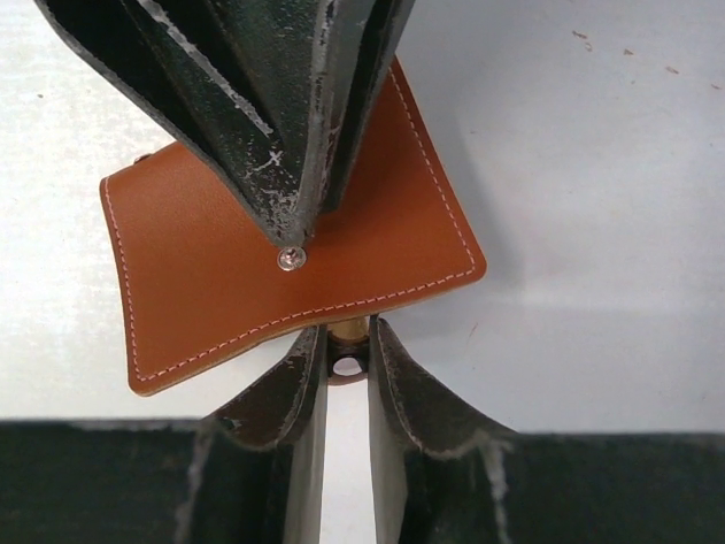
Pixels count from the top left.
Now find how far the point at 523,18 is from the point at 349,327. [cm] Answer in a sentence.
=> Measured in 3D, the distance from the point at 349,327 to the point at 523,18 is 11.2 centimeters.
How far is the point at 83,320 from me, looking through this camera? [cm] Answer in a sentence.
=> Measured from the camera, the point at 83,320 is 18.3 centimeters away.
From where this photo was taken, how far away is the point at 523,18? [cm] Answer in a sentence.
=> The camera is separated from the point at 523,18 by 15.8 centimeters.
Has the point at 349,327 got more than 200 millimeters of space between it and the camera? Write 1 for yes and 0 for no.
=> 0
